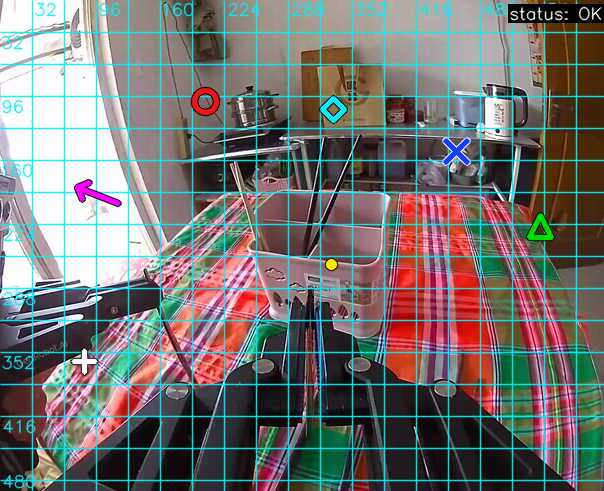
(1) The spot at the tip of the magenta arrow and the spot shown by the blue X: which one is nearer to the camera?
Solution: That's the spot shown by the blue X.
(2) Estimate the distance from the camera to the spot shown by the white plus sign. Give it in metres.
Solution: Around 0.31 meters.
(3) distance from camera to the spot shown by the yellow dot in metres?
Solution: It's 0.26 meters away.
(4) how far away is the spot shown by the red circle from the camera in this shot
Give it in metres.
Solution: About 1.51 meters from the camera.
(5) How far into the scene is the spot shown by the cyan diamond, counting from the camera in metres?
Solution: Approximately 1.22 meters.
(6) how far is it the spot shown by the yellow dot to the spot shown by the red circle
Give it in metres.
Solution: I'd say 1.68 meters.
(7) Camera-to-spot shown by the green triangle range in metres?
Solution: The camera is 1.01 meters from the spot shown by the green triangle.
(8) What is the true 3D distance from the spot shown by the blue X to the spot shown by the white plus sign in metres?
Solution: Close to 1.59 meters.
